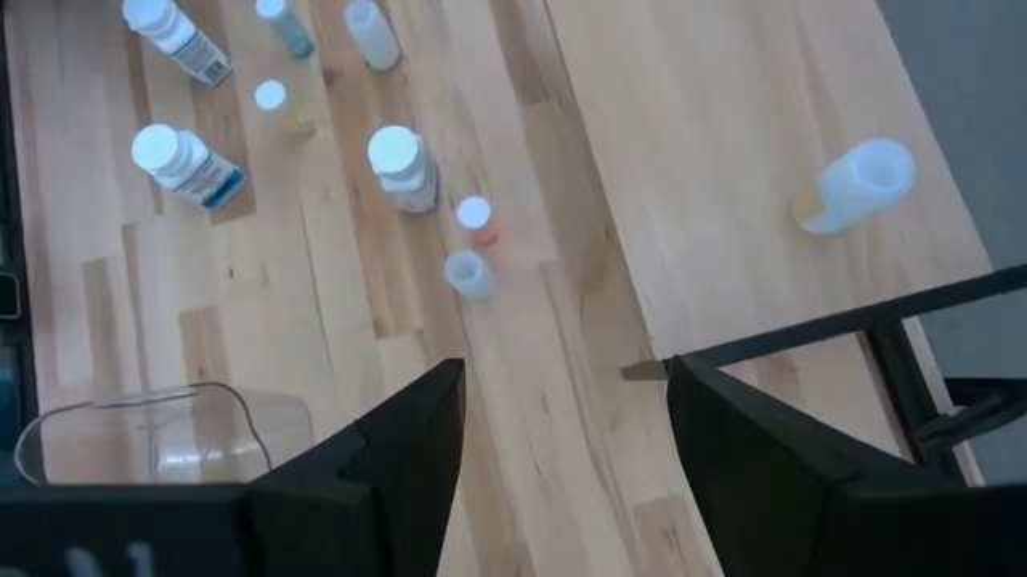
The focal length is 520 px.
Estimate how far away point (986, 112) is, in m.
1.213
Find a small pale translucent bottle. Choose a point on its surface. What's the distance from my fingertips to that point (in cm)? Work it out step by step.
Where the fingertips would meet: pixel (568, 380), depth ≈ 10.9 cm
Small pale translucent bottle: pixel (868, 178), depth ≈ 24.6 cm
Ahead = object depth − fingertip depth = 24.6 − 10.9 = 13.7 cm
Right of the fingertips ≈ 15.6 cm
Down from the fingertips ≈ -7.2 cm
Straight-line distance = √(ahead² + right² + down²) = √(13.7² + 15.6² + (-7.2)²) = 22.0 cm
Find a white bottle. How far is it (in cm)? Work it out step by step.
Location: (172, 154)
Edges: (168, 189), (202, 143)
Apparent size = √((202 − 168)² + (189 − 143)²) = 57 px
Physical size ≈ 4.8 cm
Distance = focal length × physical size ÷ apparent size = 520 × 4.8 ÷ 57 = 43.8 cm
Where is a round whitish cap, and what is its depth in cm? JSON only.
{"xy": [475, 209], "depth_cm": 41.1}
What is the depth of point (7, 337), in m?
0.476
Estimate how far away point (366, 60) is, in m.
0.495
